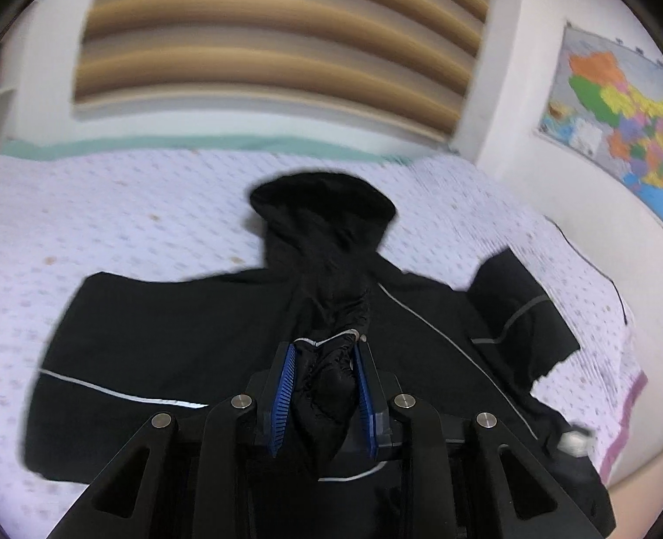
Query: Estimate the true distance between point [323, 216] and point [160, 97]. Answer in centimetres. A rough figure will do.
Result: 58 cm
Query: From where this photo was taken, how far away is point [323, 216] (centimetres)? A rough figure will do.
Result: 51 cm
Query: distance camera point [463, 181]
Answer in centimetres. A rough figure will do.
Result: 80 cm
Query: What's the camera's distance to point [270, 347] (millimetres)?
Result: 283 mm
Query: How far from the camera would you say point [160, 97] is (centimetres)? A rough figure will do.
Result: 51 cm
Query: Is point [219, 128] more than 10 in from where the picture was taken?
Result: yes
